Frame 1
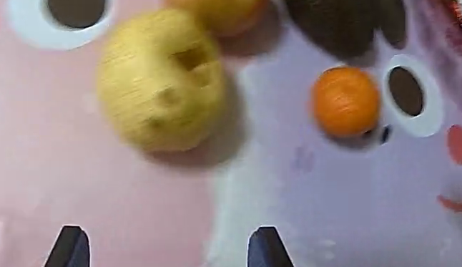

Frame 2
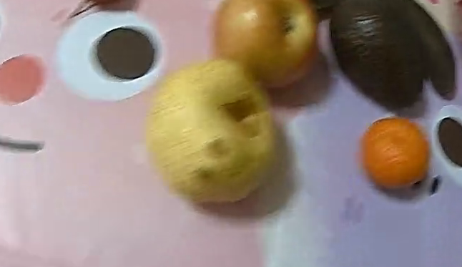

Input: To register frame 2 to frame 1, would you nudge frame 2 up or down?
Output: Up
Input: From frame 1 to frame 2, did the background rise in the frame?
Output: No
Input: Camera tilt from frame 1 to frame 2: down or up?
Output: Up
